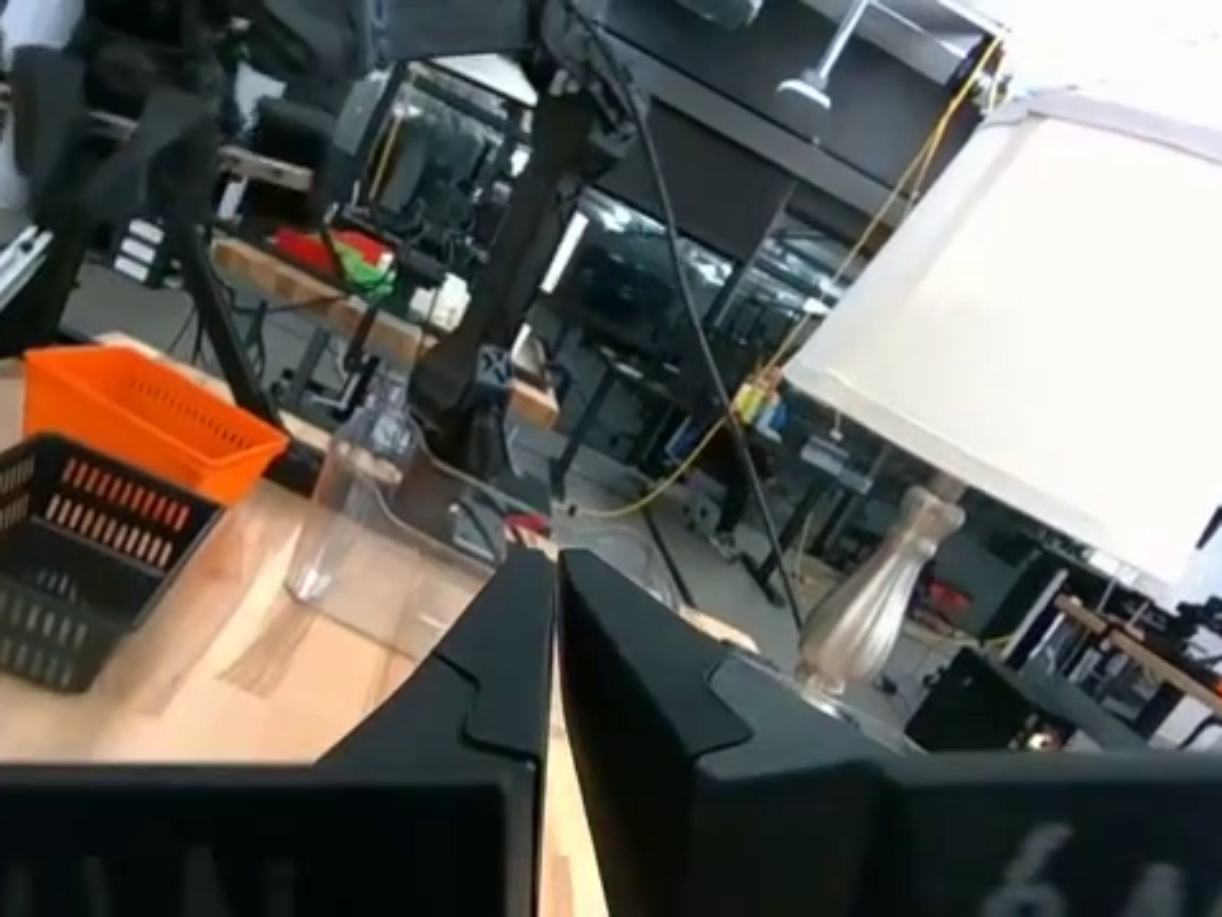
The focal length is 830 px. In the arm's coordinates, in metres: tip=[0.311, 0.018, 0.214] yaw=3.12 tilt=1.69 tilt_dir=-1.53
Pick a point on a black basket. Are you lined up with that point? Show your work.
Black basket: at (42, 548)
Spot straight below the gripper: below the picture
Offset right in the picture ~ -0.182 m
Offset up in the picture ~ 0.341 m
Picture right, in the arm's axes = (cos(yaw), sin(yaw)) = (cos(3.12), sin(3.12)) = (-1.000, 0.022)
Picture up, in the arm's axes = (-sin(yaw), cos(yaw)) = (-0.022, -1.000)
Move = offset right * picture right + offset up * picture up = -0.182 * (-1.000, 0.022) + 0.341 * (-0.022, -1.000) = (0.174, -0.345) m
Target = tip + move = (0.311, 0.018) + (0.174, -0.345) = (0.485, -0.327) m
Length of the move = sqrt(0.174**2 + (-0.345)**2) = 0.386 m
Lined up (within 0.02 m)? 0.386 >= 0.02, so no
